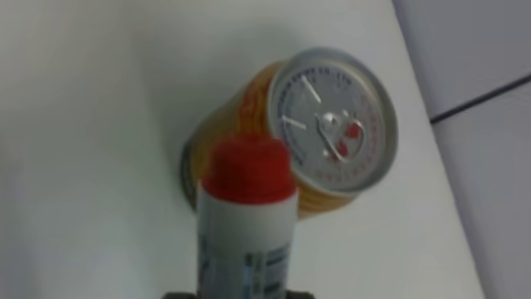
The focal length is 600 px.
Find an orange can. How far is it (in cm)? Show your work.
Pixel: (319, 101)
Edge pixels: (246, 87), (331, 209)
Apparent size = sqrt((331 - 246)^2 + (209 - 87)^2) = 149 px
Actual size ≈ 5.8 cm
Distance from the camera = focal length * actual size / apparent size = 600 * 5.8 / 149 = 23.4 cm
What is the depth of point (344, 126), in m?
0.235
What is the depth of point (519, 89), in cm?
31.2
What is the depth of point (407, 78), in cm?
37.0
